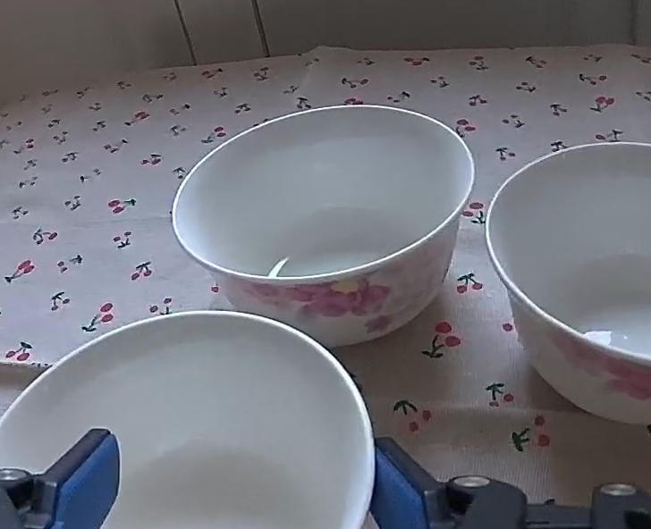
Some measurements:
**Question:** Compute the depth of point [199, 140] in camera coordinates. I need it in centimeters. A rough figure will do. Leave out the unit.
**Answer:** 39

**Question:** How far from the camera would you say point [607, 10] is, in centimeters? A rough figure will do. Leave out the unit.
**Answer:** 57

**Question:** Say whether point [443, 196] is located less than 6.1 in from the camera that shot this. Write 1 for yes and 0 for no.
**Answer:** 0

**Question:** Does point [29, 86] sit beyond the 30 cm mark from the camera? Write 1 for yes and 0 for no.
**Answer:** 1

